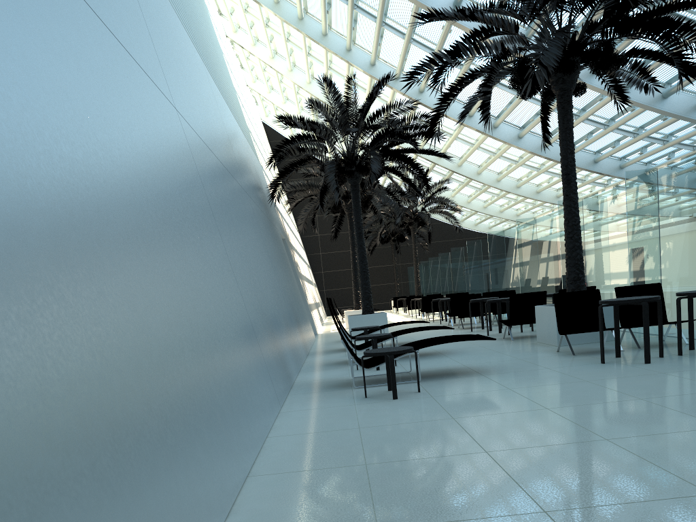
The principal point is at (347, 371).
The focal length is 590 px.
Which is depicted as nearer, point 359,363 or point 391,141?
point 359,363

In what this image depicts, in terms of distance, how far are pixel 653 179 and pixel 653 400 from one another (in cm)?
580

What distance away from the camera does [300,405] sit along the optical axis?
21.5ft

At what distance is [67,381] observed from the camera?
1.99 m

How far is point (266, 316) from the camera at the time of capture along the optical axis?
7.85m

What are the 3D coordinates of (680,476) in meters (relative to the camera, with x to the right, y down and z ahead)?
(1.79, 0.56, 3.19)

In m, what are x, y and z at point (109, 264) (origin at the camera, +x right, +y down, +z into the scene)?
(-1.10, -0.49, 2.73)

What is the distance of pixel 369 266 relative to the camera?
3991 centimetres

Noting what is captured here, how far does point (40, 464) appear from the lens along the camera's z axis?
66.0 inches

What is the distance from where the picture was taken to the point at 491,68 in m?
8.67

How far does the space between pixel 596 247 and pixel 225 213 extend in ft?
25.8

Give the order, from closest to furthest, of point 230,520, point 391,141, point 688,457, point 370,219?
point 230,520 < point 688,457 < point 391,141 < point 370,219

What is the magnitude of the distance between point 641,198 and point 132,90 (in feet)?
26.2

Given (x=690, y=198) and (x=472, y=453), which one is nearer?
(x=472, y=453)

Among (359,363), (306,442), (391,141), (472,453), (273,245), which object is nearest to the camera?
(472,453)

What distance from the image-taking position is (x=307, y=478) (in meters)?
3.83

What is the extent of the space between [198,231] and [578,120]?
16.6 meters

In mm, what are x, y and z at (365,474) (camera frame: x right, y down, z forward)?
(111, 658, 3794)

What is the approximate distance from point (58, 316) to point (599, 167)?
22.6 metres

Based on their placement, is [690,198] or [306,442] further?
[690,198]

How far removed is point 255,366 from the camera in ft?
18.8

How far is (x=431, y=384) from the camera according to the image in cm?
709

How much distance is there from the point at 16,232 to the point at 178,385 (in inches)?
51.7
